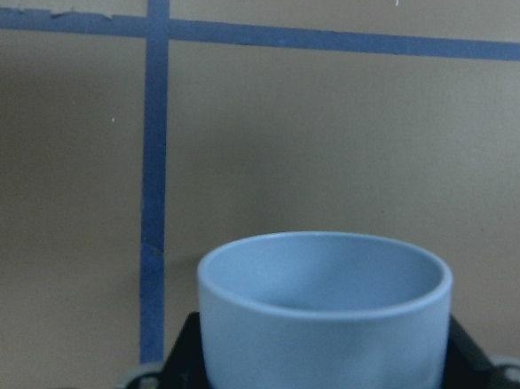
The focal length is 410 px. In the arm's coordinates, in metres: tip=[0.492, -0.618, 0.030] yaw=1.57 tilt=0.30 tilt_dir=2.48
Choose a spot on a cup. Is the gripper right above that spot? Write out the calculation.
Cup: pixel (279, 333)
Where the gripper would land: (316, 326)
Gap right in the picture ≈ -0.021 m
Gap up in the picture ≈ 0.007 m
Picture right, in the arm's axes = (cos(yaw), sin(yaw)) = (cos(1.57), sin(1.57)) = (0.001, 1.000)
Picture up, in the arm's axes = (-sin(yaw), cos(yaw)) = (-1.000, 0.001)
Move = gap right * picture right + gap up * picture up = -0.021 * (0.001, 1.000) + 0.007 * (-1.000, 0.001) = (-0.007, -0.021) m
Target = tip + move = (0.492, -0.618) + (-0.007, -0.021) = (0.485, -0.639) m
Distance to move = sqrt((-0.007)^2 + (-0.021)^2) = 0.022 m
Lined up (within 0.02 m)? 0.022 >= 0.02, so no
